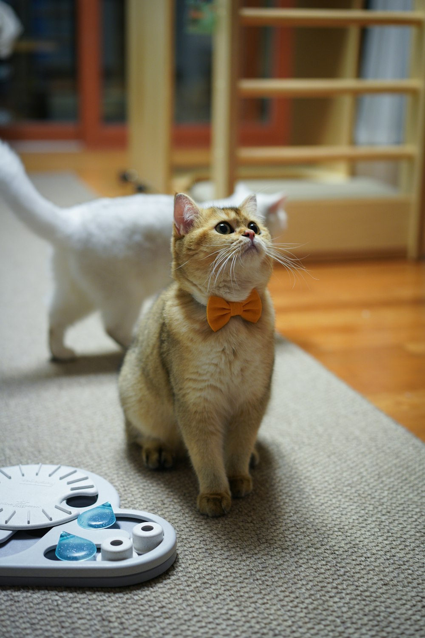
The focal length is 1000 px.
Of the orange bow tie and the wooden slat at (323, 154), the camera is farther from the wooden slat.
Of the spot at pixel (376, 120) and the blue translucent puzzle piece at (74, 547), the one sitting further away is the spot at pixel (376, 120).
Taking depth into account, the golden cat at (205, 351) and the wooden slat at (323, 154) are 117.4cm apart.
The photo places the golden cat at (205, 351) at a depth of 114.5cm.
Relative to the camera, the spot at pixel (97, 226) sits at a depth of 156.0cm.
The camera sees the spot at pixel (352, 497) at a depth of 121.2cm.
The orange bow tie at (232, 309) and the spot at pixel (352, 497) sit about 27.5cm from each other.
